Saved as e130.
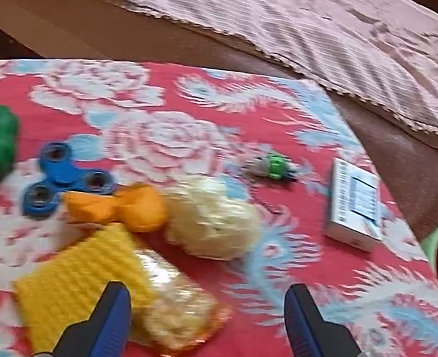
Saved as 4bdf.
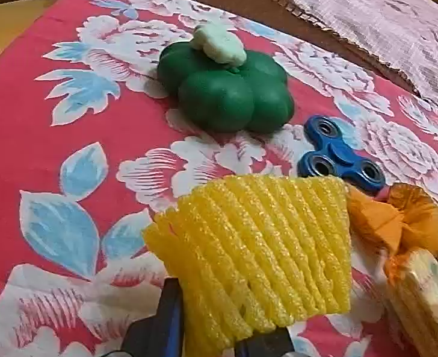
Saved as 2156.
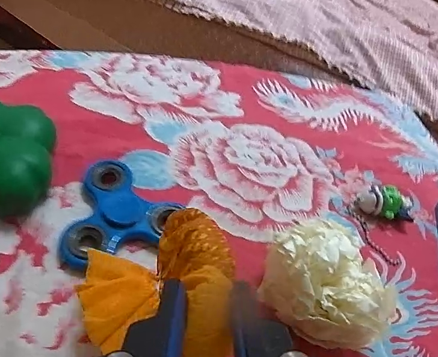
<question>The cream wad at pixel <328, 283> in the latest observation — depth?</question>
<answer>152 mm</answer>
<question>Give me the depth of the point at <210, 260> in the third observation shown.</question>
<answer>124 mm</answer>
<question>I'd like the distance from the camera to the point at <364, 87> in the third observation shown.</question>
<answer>643 mm</answer>
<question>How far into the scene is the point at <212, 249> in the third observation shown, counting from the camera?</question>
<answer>127 mm</answer>
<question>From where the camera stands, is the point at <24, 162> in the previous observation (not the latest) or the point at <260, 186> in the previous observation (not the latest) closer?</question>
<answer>the point at <260, 186> in the previous observation (not the latest)</answer>
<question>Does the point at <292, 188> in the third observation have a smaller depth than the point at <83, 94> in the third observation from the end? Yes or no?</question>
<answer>yes</answer>
